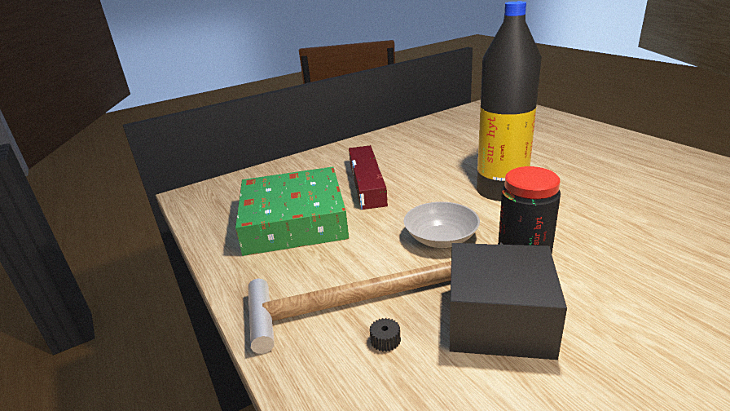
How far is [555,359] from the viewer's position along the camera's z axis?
0.500m

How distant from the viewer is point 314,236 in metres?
0.724

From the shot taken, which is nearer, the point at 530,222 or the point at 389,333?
the point at 389,333

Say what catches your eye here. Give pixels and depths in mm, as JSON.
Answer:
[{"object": "bowl", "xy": [441, 223], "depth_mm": 746}, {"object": "jar", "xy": [529, 207], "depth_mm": 554}, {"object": "box", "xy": [290, 211], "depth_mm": 722}]

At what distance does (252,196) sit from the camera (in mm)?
778

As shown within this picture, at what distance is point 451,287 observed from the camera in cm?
50.4

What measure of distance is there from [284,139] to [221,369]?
2.296ft

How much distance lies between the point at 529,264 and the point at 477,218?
0.180 meters

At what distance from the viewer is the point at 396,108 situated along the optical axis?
51.81 inches

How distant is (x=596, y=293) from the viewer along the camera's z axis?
1.926 feet

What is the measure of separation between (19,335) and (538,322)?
207.4 cm

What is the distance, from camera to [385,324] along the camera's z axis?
542mm

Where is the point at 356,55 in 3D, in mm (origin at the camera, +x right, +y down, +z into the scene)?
(-38, -663, 2055)

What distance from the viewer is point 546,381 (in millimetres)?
479

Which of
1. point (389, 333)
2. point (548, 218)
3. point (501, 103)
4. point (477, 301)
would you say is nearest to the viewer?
point (477, 301)

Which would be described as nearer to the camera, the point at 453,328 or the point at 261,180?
the point at 453,328

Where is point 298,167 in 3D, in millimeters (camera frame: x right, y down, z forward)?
(-141, -81, 993)

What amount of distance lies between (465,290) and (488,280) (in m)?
0.032
